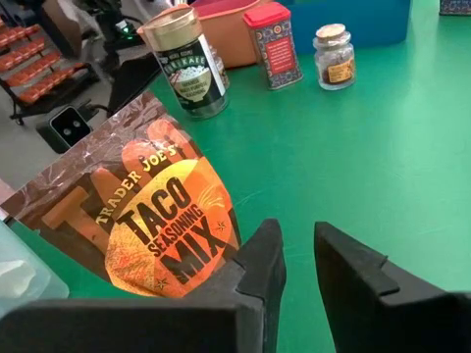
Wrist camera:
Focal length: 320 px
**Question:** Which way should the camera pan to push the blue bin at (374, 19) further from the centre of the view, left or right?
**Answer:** left

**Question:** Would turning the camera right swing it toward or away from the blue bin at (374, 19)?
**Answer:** toward

